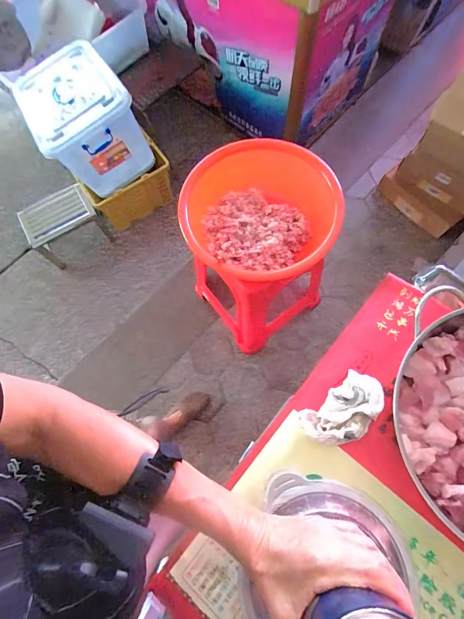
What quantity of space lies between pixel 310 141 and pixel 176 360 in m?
1.128

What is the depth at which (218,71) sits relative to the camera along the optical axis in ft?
4.276

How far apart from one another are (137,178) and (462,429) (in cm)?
122.3

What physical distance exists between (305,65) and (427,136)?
1.574 ft

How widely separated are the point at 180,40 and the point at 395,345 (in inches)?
59.64

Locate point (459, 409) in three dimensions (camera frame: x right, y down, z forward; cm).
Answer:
(30.6, 13.4, 42.8)

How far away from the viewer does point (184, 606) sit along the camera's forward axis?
1.315 feet

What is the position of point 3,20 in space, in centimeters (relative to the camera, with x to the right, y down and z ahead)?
(-88.1, -111.1, 122.6)

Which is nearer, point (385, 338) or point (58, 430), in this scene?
point (58, 430)

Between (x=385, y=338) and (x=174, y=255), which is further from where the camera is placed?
(x=174, y=255)

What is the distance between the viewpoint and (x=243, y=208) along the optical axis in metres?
0.871

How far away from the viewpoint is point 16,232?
4.482 feet

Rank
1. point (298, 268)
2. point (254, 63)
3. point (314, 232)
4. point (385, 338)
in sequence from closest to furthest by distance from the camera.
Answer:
1. point (385, 338)
2. point (298, 268)
3. point (314, 232)
4. point (254, 63)

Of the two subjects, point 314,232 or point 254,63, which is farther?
point 254,63

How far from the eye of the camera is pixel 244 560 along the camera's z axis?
282mm

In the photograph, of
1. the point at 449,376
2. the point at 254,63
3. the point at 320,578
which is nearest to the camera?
the point at 320,578

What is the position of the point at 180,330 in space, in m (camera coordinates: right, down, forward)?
(-0.207, 0.083, 1.288)

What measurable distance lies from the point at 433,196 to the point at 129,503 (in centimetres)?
139.2

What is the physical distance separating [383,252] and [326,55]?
0.743 metres

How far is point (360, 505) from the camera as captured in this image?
344mm

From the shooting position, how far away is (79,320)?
129.6 centimetres

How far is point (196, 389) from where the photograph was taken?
116.1 centimetres

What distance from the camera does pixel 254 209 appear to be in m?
0.867
